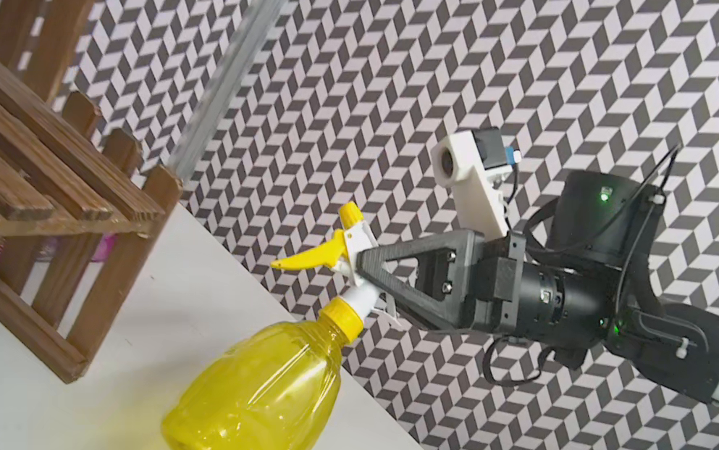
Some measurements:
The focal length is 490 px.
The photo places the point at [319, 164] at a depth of 81 cm.
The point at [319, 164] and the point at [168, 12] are 29 cm apart.
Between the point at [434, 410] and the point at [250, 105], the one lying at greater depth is the point at [250, 105].
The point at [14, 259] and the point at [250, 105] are 55 cm apart.
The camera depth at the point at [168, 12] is 69 cm.
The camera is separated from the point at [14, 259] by 33 cm.
